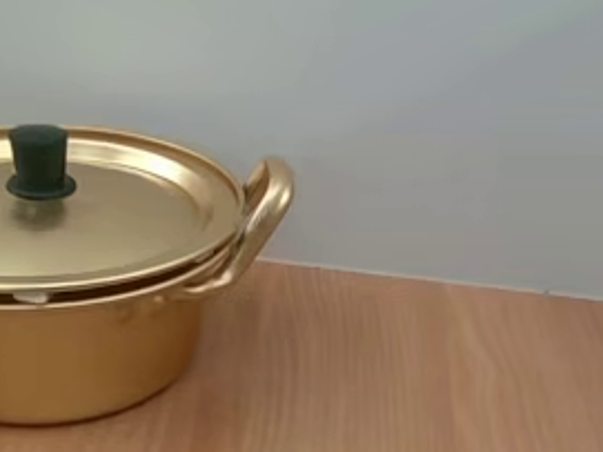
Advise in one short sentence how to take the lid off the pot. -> Grip the dark knob in the middle of the lid and lift it straight up.
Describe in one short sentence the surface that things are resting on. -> It is a light brown surface with a wood grain look, set against a plain pale wall.
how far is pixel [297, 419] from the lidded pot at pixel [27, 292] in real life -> 0.125 m
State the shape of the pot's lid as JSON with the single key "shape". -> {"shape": "round"}
